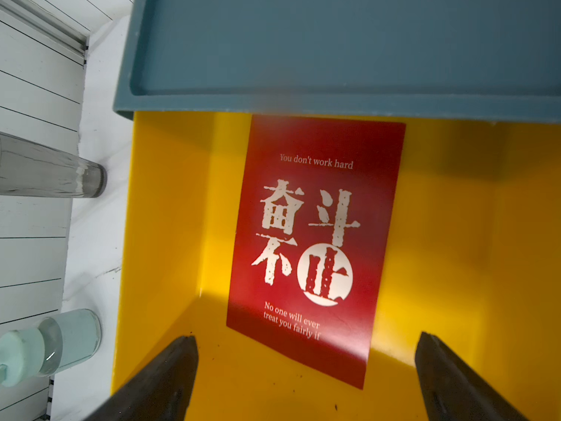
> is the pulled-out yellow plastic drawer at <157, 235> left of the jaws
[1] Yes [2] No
[1]
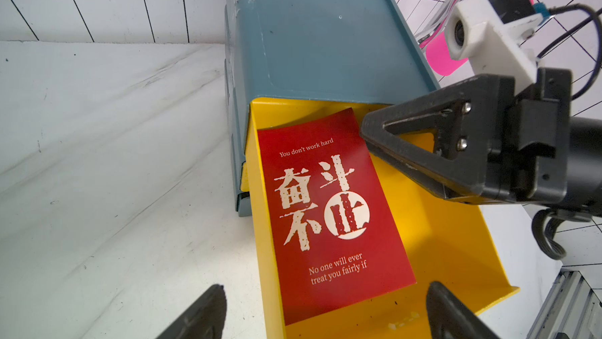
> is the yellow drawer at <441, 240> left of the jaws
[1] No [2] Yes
[1]
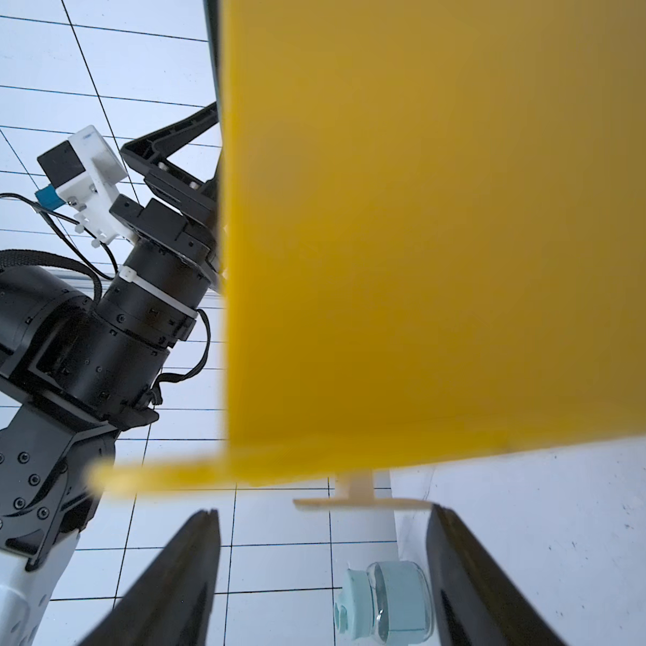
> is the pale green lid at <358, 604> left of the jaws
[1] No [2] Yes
[1]
